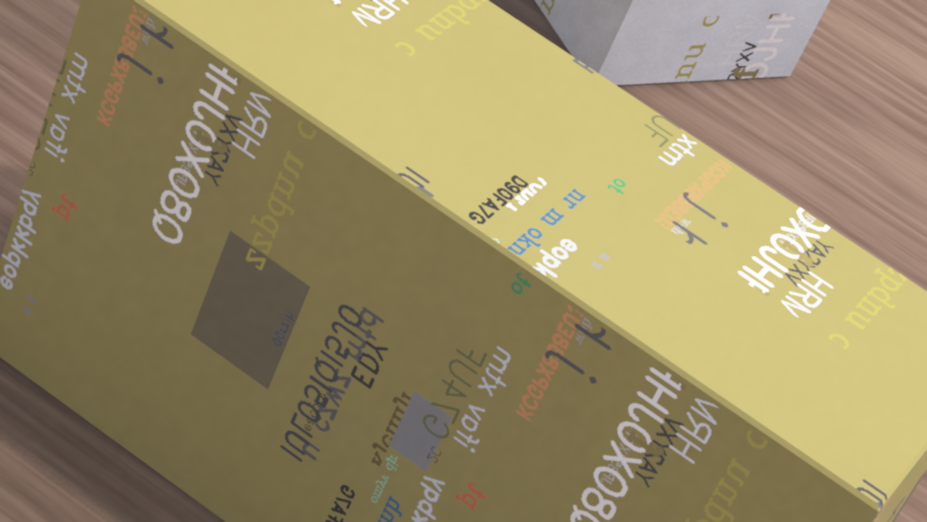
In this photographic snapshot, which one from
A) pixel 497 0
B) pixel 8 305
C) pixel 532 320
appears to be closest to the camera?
pixel 532 320

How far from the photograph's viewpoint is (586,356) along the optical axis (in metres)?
0.524

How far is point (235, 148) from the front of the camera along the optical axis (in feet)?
1.791

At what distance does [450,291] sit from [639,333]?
0.039 m

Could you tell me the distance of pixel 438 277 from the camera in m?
0.534

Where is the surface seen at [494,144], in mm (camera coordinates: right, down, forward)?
(6, -22, 546)

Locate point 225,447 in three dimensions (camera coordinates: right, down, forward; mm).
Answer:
(-49, 38, 584)

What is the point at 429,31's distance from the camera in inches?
22.26

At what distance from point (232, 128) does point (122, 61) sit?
0.087ft

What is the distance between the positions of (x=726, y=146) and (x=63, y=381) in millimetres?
225

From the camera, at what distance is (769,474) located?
1.688 feet

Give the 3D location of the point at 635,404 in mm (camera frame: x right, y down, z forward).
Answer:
(32, 26, 523)

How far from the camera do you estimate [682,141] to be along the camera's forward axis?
0.567 m

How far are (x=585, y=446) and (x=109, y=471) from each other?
115 millimetres

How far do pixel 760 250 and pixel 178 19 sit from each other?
4.75 inches

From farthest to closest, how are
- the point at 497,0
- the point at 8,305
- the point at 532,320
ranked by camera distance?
the point at 497,0
the point at 8,305
the point at 532,320

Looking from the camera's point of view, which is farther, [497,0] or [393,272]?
[497,0]

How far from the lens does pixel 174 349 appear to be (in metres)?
0.579

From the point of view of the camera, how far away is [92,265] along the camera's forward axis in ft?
1.903

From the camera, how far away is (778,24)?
2.520 ft
